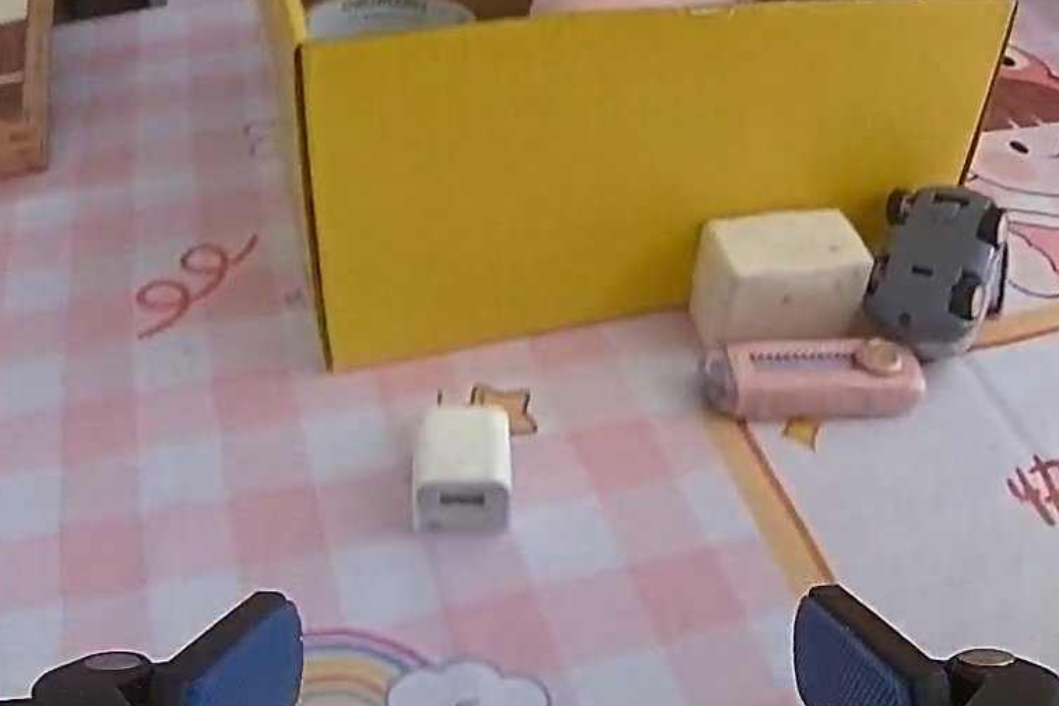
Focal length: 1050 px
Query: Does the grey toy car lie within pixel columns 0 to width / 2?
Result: No.
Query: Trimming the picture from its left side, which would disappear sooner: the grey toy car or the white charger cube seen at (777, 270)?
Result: The white charger cube.
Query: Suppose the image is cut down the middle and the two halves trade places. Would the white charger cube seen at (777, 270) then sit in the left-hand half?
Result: Yes.
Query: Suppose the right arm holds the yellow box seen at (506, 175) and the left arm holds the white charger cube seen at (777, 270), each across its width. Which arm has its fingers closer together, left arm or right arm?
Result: Left arm.
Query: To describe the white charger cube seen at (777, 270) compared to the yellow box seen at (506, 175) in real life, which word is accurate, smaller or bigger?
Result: Smaller.
